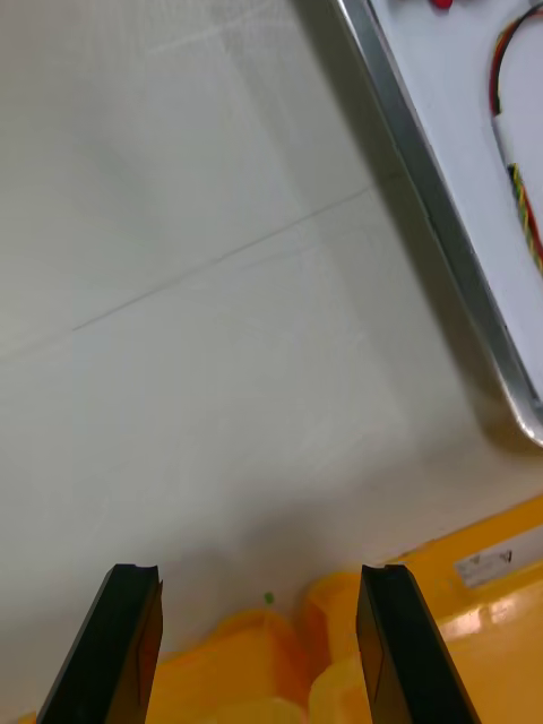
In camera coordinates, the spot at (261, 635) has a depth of 10 inches.
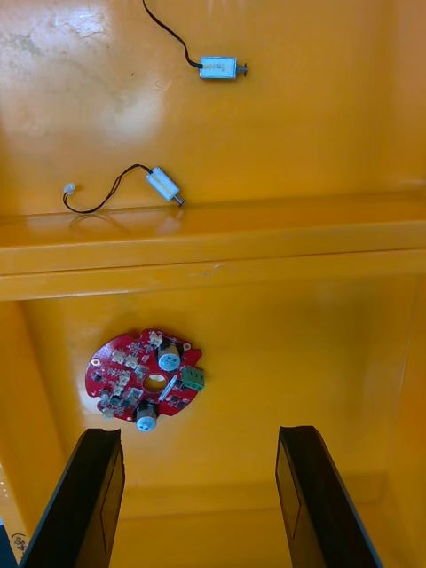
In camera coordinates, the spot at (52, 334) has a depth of 11 inches.
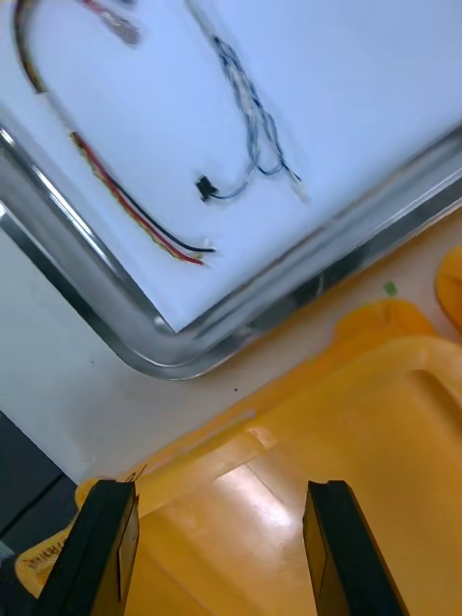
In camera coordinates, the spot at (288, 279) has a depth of 8 inches.
